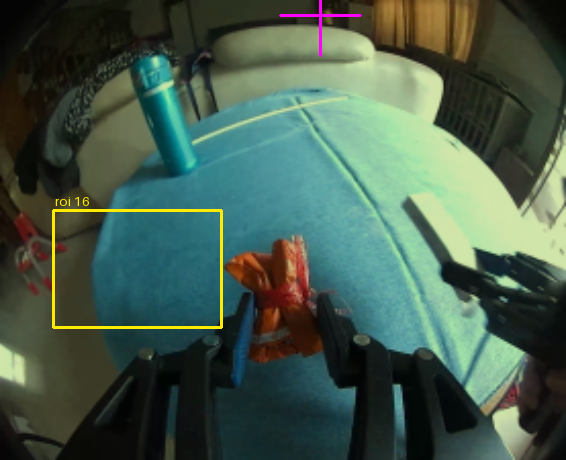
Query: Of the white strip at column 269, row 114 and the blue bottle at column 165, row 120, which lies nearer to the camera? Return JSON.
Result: {"value": "blue bottle"}
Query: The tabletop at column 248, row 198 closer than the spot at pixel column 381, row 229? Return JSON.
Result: {"value": false}
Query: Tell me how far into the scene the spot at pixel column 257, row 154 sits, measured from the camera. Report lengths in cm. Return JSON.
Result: {"value_cm": 36.4}
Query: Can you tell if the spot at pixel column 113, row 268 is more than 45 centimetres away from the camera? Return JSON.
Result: {"value": false}
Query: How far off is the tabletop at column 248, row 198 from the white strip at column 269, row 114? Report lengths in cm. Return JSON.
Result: {"value_cm": 32.0}
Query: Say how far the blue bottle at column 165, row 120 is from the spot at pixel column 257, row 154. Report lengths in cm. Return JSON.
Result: {"value_cm": 17.5}
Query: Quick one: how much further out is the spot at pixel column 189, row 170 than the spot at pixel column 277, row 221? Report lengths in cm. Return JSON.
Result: {"value_cm": 8.4}
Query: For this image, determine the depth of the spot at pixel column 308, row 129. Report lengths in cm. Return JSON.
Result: {"value_cm": 41.6}
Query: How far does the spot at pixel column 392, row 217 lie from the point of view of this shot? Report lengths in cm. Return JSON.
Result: {"value_cm": 26.1}
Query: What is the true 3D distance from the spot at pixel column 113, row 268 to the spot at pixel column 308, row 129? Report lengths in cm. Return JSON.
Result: {"value_cm": 44.4}
